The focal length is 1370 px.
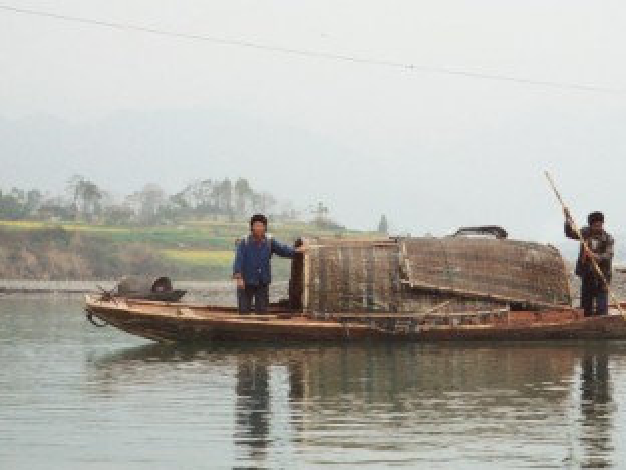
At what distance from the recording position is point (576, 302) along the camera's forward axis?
3150cm

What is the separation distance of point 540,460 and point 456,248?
36.4 feet

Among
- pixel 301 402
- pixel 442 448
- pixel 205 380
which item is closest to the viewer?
pixel 442 448

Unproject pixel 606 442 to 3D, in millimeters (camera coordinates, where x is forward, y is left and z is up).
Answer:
(10166, -2207, -1564)

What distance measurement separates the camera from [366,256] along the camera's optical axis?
20029mm

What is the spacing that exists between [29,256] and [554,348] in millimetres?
56782

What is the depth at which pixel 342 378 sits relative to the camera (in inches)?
613

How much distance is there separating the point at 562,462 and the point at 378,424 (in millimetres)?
2404

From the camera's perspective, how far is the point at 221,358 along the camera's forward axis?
61.0ft

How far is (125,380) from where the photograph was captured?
15753 millimetres

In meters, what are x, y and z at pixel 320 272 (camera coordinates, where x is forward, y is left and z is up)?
(19.81, -0.10, -0.54)

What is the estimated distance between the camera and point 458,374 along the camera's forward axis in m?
15.8

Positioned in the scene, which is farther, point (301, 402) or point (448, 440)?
point (301, 402)

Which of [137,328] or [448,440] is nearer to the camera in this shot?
[448,440]

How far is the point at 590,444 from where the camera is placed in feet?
33.0

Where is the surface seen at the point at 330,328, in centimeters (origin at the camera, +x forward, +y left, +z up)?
(1950, -24, -133)

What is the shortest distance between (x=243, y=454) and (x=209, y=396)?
158 inches

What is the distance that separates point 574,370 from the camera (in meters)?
16.2

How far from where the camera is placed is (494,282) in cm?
2016

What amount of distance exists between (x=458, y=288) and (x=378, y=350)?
1.50 meters

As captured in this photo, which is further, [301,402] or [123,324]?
[123,324]

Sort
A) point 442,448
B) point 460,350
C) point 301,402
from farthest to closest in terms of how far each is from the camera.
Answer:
point 460,350
point 301,402
point 442,448

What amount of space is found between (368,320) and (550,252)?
10.4ft
